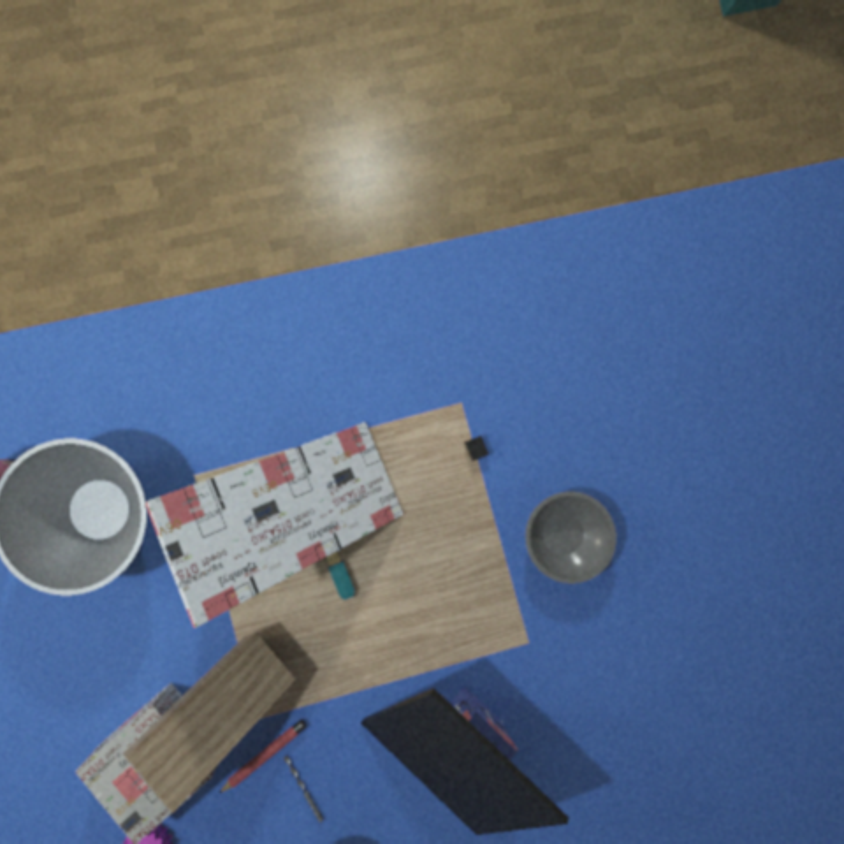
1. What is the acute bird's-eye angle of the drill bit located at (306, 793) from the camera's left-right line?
about 59 deg
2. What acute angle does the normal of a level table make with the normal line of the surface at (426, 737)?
about 46 deg
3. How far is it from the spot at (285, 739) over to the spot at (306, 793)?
about 62 millimeters
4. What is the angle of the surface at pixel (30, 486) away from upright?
about 29 deg
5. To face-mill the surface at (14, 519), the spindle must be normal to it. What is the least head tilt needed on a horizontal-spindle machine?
about 27 deg
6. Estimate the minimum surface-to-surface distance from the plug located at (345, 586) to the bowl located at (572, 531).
about 184 millimeters
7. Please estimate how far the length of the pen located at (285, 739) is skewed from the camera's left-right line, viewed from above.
about 39 deg
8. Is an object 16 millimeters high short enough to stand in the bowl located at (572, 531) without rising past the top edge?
yes
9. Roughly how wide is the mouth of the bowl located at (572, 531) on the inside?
about 85 millimeters
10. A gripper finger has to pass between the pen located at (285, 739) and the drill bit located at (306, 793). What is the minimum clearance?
about 10 millimeters
